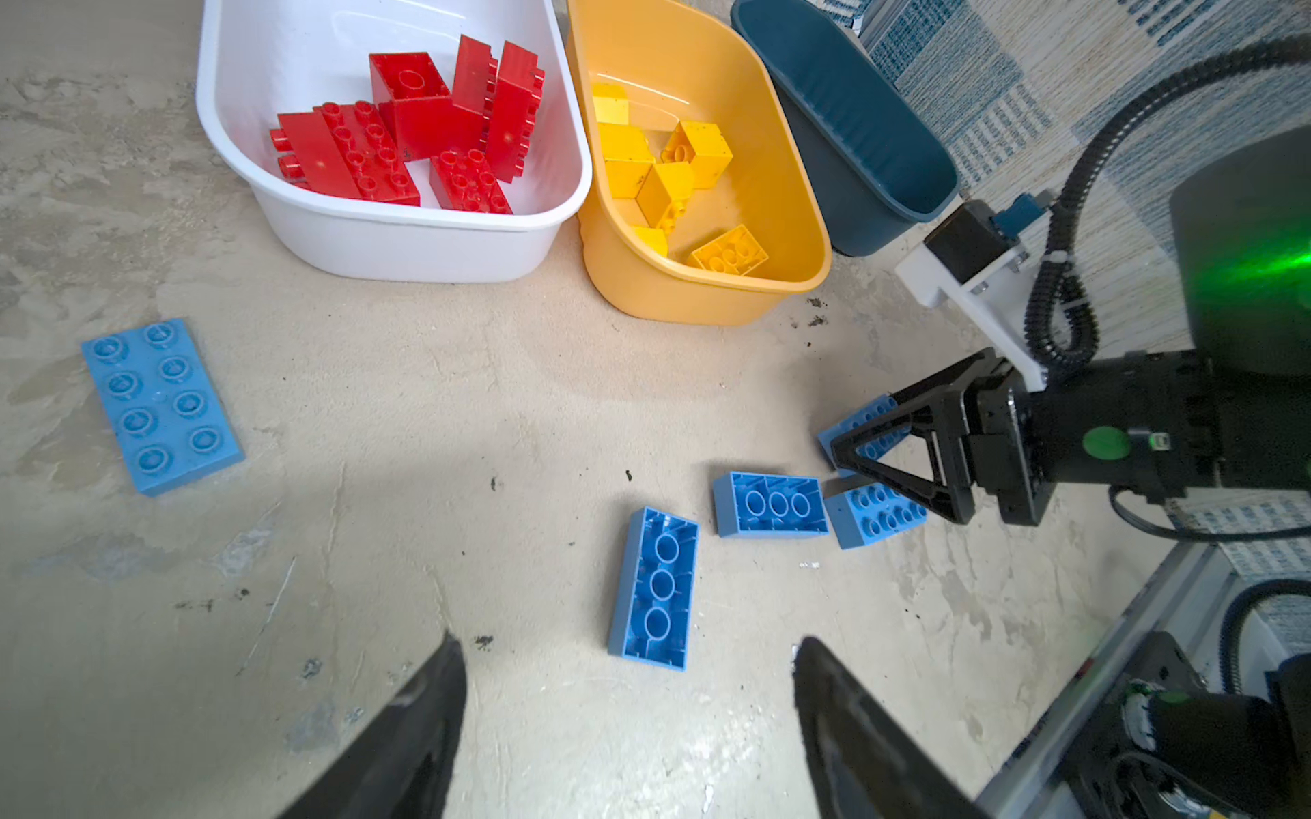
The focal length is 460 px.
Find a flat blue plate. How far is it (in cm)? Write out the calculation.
Position in the image: (159, 405)
Opposite edges: (131, 330), (193, 480)
Span in pixels = sqrt((193 - 131)**2 + (480 - 330)**2) = 162 px
Physical span ~ 6.6 cm
Depth = focal length * physical span / span in pixels = 460 * 6.6 / 162 = 18.7 cm
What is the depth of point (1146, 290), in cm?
50.2
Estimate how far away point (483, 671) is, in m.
0.196
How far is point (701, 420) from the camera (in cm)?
29.1
